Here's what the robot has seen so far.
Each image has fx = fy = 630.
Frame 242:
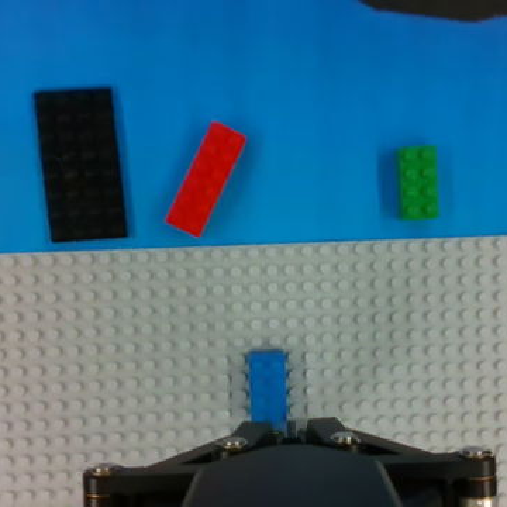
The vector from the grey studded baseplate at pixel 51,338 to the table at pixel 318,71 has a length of 16 centimeters.
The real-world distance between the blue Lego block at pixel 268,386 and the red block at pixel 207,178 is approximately 9 centimeters.
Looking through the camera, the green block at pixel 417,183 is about 28 centimeters away.
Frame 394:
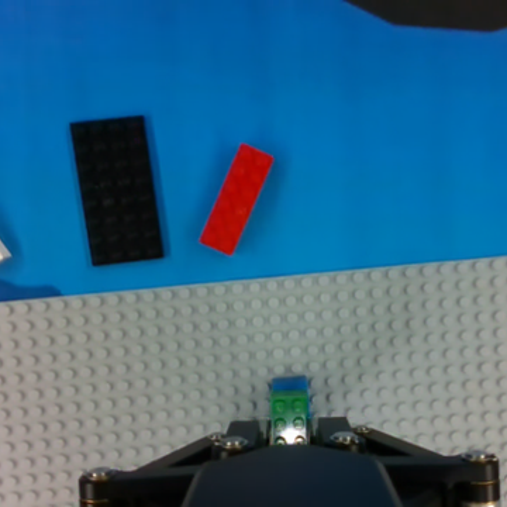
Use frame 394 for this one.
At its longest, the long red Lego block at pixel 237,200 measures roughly 5 centimeters.
